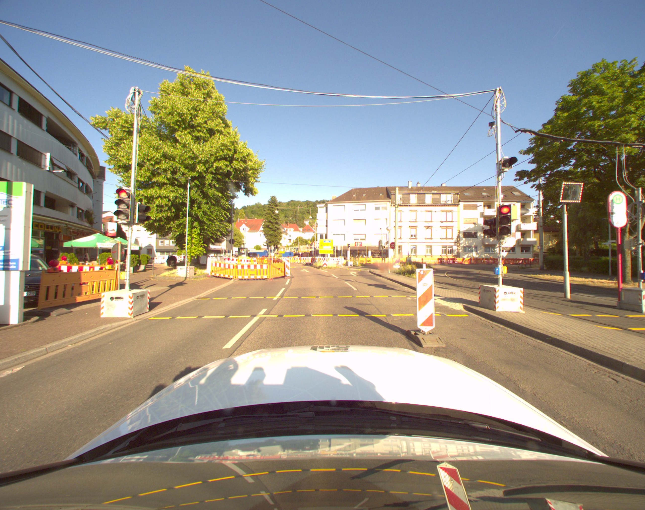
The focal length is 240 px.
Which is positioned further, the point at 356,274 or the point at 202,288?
the point at 356,274

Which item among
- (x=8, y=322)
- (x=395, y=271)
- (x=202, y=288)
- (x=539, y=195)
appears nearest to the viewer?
(x=8, y=322)

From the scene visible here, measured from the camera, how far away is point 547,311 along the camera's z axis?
22.9ft

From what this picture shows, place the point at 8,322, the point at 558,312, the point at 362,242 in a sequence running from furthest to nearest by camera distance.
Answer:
the point at 362,242, the point at 558,312, the point at 8,322

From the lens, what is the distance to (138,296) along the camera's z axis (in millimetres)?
6380

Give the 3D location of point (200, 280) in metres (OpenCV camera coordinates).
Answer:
(-7.56, 1.58, 14.44)

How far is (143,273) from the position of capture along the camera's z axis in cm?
1882

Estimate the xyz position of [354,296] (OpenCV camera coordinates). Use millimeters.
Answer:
(993, 1546, 8697)

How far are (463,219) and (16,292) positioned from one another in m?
53.7

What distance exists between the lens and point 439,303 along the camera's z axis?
7660mm

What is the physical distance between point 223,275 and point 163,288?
4699 millimetres

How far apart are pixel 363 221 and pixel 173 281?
130 feet

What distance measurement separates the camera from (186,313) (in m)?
6.68

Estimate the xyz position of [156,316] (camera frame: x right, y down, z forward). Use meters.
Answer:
(-4.41, 1.62, 6.25)

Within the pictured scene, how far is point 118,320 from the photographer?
5.85 metres

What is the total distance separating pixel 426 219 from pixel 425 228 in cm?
175

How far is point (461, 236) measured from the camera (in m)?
46.7

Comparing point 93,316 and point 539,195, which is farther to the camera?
point 539,195

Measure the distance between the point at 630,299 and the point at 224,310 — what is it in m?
12.1

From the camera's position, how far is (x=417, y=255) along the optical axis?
155 ft

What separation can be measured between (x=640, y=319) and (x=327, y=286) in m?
9.65

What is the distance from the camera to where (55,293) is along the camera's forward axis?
6524mm
